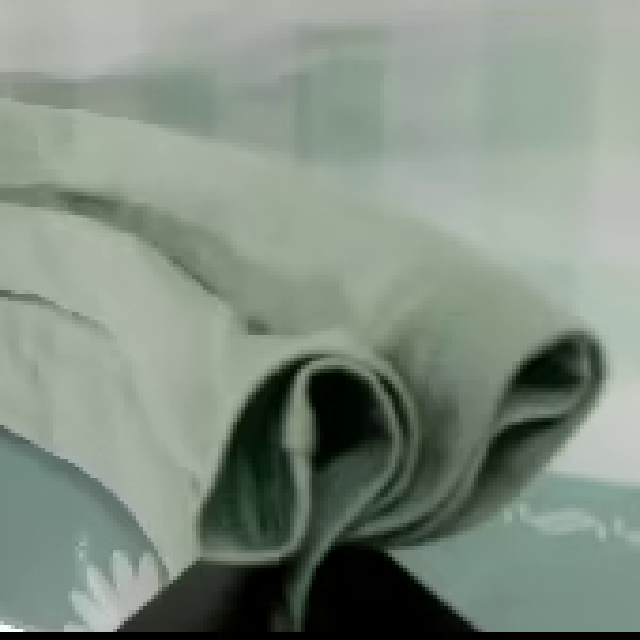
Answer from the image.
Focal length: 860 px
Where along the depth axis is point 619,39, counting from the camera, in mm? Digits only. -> 315
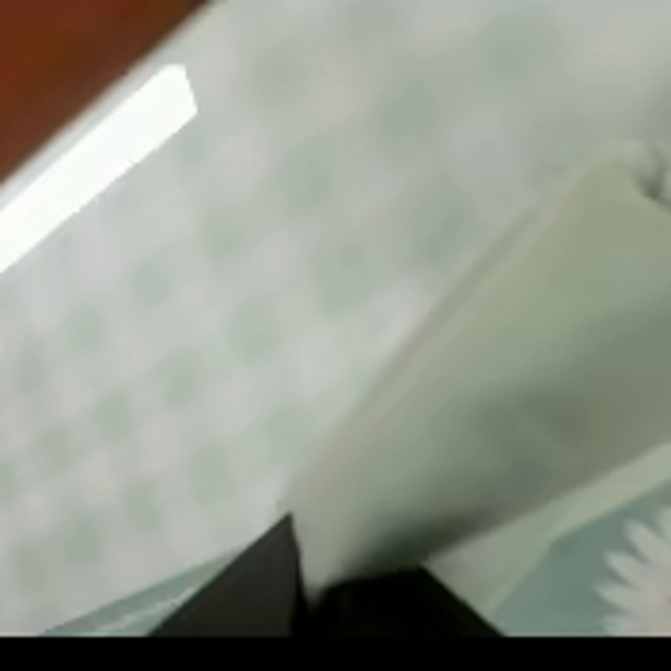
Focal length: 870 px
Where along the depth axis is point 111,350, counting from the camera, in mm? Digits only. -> 714
